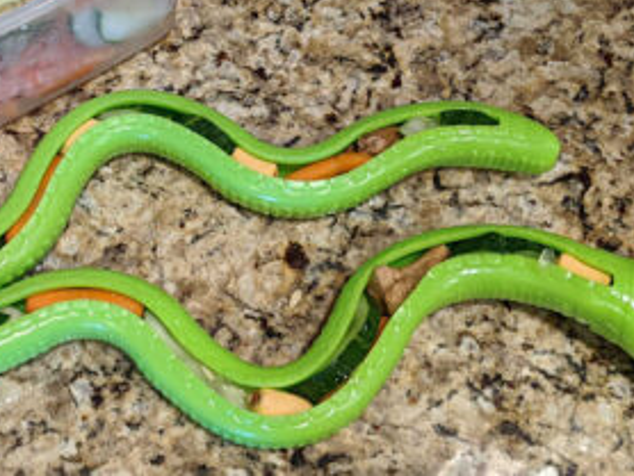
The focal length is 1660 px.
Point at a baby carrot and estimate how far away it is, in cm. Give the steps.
Location: (80, 294)
Edge pixels: (26, 299), (142, 306)
Size in pixels = sqrt((142 - 26)^2 + (306 - 299)^2) = 116 px
True size: about 5.0 cm
Distance from the camera = focal length * true size / size in pixels = 1660 * 5.0 / 116 = 71.6 cm
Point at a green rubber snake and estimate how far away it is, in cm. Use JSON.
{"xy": [213, 376], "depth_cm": 71.0}
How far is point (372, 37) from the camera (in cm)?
83.5
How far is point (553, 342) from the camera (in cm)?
74.0
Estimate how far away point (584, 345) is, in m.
0.74
